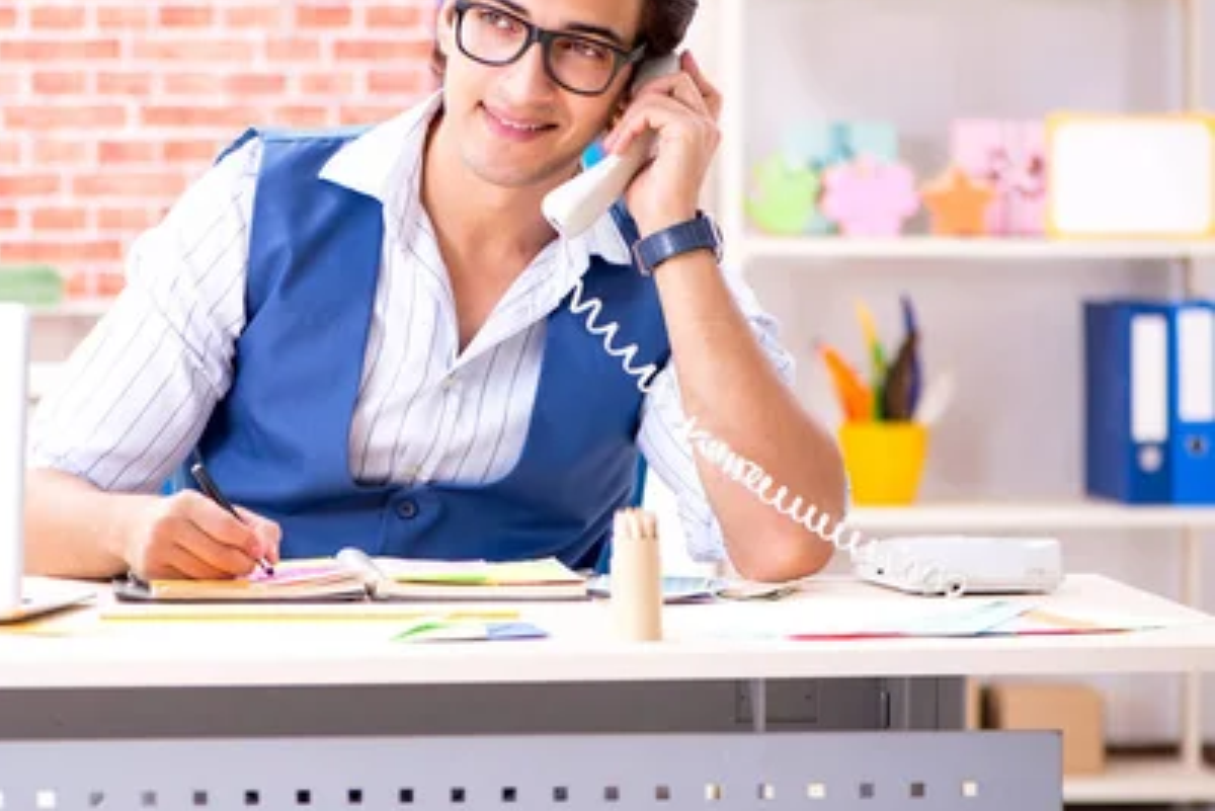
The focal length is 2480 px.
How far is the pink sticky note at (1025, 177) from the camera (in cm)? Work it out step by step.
Opposite edges: (1026, 119), (1025, 235)
Physical size ≈ 20.3 cm
Apparent size = sqrt((1026 - 1025)^2 + (235 - 119)^2) = 116 px
Depth = focal length * physical size / apparent size = 2480 * 20.3 / 116 = 434.0 cm
